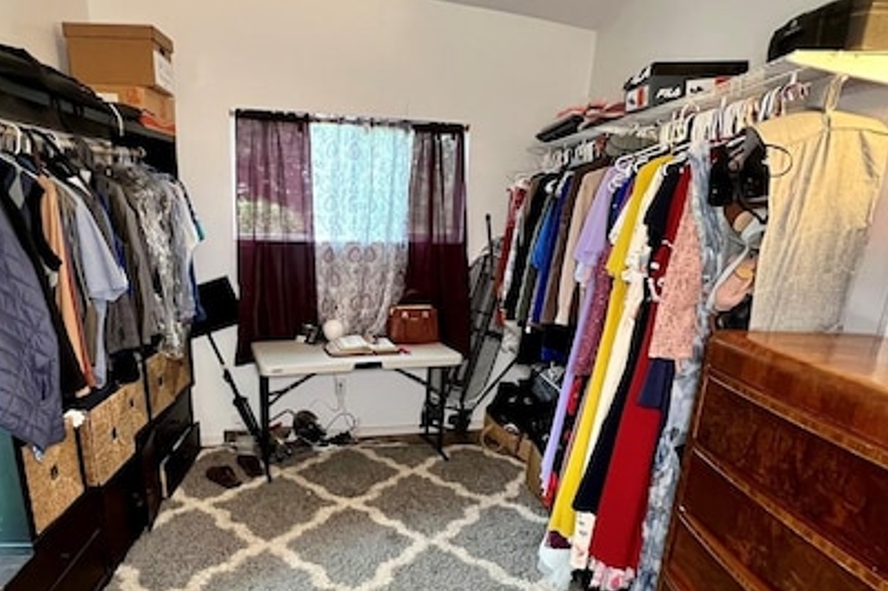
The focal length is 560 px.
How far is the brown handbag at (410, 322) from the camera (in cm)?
332.0
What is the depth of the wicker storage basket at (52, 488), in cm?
179.1
